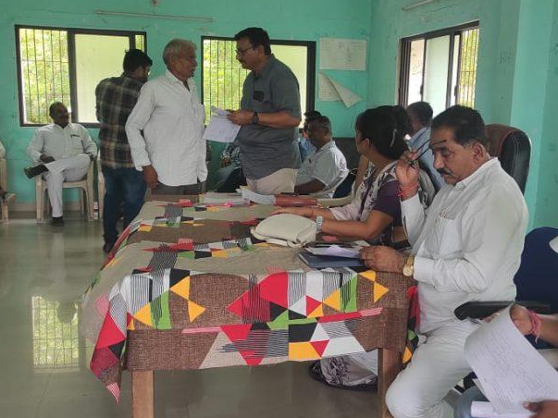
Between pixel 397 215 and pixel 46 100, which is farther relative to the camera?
pixel 46 100

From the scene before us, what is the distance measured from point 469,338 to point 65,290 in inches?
128

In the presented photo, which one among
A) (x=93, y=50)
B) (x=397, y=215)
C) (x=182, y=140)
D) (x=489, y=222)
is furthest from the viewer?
(x=93, y=50)

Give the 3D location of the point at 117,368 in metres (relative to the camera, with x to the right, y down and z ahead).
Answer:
(-0.44, 0.44, 1.76)

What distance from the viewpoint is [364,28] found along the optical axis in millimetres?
7443

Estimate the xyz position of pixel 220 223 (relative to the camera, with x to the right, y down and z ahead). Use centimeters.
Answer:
(-22, 6, 247)

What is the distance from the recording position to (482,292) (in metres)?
1.86

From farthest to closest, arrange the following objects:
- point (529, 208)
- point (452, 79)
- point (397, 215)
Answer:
1. point (452, 79)
2. point (529, 208)
3. point (397, 215)

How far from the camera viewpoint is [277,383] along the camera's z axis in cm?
275

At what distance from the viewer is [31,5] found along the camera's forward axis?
677cm

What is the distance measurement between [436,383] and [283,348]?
1.51 feet

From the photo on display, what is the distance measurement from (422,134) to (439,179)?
1.16 meters

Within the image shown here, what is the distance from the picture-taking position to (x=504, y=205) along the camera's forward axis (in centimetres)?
180

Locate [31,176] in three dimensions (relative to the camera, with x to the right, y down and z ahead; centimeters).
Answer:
(-245, -32, 645)

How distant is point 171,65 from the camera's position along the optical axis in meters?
3.63

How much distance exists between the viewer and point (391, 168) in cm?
230

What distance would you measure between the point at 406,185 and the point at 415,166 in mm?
72

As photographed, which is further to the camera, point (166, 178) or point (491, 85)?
point (491, 85)

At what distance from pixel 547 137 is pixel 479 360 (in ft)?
10.6

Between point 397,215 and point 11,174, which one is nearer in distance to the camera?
point 397,215

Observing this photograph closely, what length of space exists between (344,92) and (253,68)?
4.17 m

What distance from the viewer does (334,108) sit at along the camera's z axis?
297 inches

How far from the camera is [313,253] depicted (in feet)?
6.33
